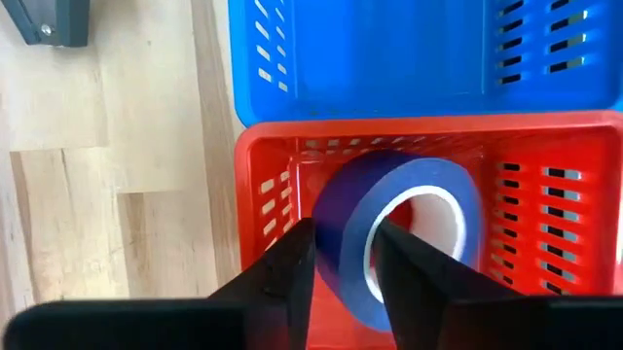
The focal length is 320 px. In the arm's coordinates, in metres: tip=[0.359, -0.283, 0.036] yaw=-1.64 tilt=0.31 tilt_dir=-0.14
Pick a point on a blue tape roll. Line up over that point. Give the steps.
Blue tape roll: at (358, 226)
Spot straight below the gripper: (348, 229)
Error right in the picture ≈ 0.002 m
Error up in the picture ≈ 0.005 m
Picture right, in the arm's axes = (cos(yaw), sin(yaw)) = (cos(-1.64), sin(-1.64)) = (-0.069, -0.998)
Picture up, in the arm's axes = (-sin(yaw), cos(yaw)) = (0.998, -0.069)
Move = error right * picture right + error up * picture up = 0.002 * (-0.069, -0.998) + 0.005 * (0.998, -0.069) = (0.005, -0.002) m
Goal = tip + move = (0.359, -0.283) + (0.005, -0.002) = (0.364, -0.285) m
Length of the move = sqrt(0.005^2 + (-0.002)^2) = 0.005 m
Lined up already (within 0.02 m)? 0.005 < 0.02, so yes
